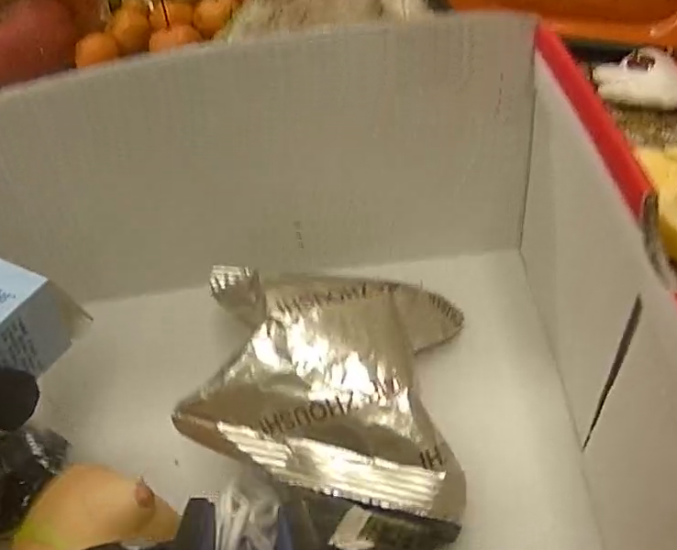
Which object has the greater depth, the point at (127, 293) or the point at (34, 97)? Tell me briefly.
Probably the point at (127, 293).
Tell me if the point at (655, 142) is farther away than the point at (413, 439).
Yes
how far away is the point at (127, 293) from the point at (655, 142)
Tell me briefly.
28.8 cm
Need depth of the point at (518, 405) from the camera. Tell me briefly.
Its depth is about 23.8 cm.
